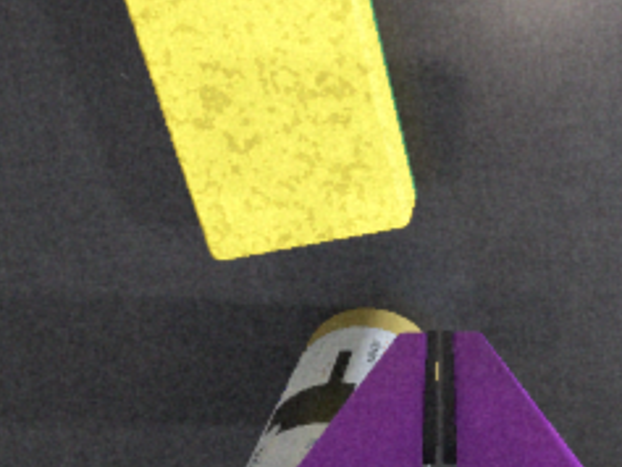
(1) How far does the sponge at (269,69) lie from the point of view of this shot?
A. 31.2 centimeters
B. 18.8 centimeters
C. 11.4 centimeters
D. 51.6 centimeters
Solution: B.
(2) camera to the spot at pixel (263,457) distance pls
A. 18.1 centimeters
B. 38.5 centimeters
C. 81.9 centimeters
Solution: A.
(3) camera to the spot at pixel (53,350) distance pls
A. 20.2 centimeters
B. 29.3 centimeters
Solution: B.
